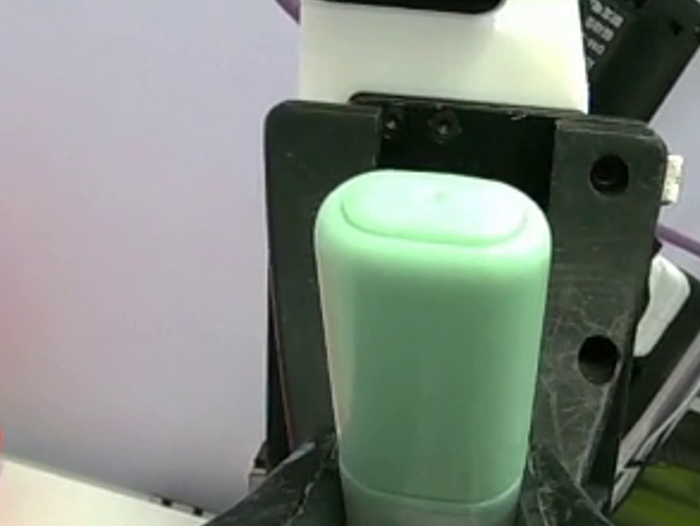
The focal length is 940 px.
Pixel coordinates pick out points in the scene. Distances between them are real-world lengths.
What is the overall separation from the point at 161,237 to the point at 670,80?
57.2 centimetres

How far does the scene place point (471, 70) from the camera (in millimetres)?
194

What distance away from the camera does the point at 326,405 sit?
6.66 inches

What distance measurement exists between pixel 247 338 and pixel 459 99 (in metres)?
0.639

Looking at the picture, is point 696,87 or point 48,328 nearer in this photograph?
point 696,87

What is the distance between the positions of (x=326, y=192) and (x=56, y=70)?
23.30 inches

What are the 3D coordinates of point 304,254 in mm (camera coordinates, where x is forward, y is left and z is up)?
(176, 8, 1)

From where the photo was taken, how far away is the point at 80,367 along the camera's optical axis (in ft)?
2.721

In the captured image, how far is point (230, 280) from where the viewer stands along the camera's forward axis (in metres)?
0.791

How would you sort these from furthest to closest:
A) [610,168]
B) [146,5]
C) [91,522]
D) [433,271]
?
[91,522] > [146,5] > [610,168] > [433,271]

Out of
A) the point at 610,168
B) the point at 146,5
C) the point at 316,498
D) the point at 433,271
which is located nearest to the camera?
the point at 433,271

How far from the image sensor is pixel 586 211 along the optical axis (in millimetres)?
172

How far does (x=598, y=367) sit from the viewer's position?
16.8cm

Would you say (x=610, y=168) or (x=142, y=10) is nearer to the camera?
(x=610, y=168)

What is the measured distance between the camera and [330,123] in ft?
0.586

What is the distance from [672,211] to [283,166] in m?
0.635

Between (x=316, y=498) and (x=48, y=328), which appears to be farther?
(x=48, y=328)

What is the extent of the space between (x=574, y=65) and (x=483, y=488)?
112mm

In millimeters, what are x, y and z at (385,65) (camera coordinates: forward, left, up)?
(196, -8, 40)

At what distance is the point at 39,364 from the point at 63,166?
7.19 inches

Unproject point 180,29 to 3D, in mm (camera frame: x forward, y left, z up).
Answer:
(701, 117, 163)

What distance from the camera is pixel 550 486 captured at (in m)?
0.113

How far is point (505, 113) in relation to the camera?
0.183 meters
